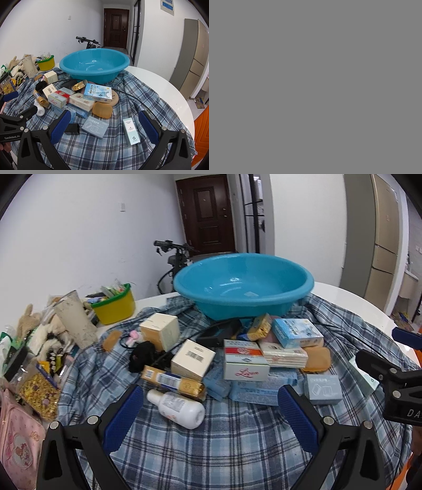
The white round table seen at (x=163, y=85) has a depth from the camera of 15 in.
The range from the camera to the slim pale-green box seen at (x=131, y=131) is 7 in.
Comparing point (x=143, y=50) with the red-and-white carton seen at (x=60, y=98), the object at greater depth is point (x=143, y=50).
